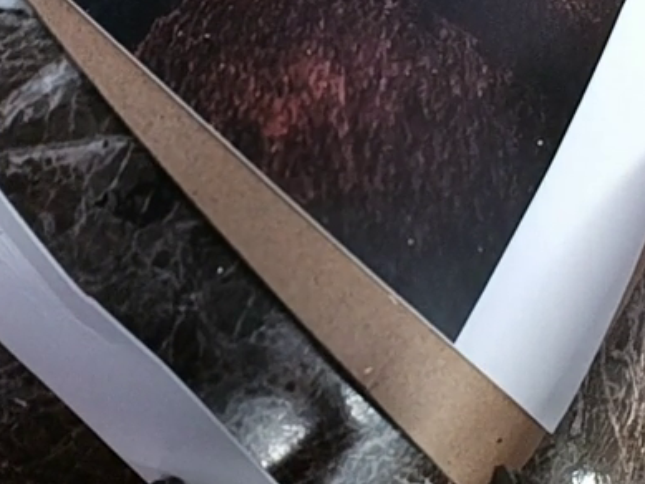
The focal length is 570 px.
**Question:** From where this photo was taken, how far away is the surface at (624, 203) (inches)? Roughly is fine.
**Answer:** ~6 inches

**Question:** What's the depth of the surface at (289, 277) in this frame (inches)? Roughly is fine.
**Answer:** ~4 inches

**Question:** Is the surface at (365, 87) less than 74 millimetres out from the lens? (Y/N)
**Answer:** N

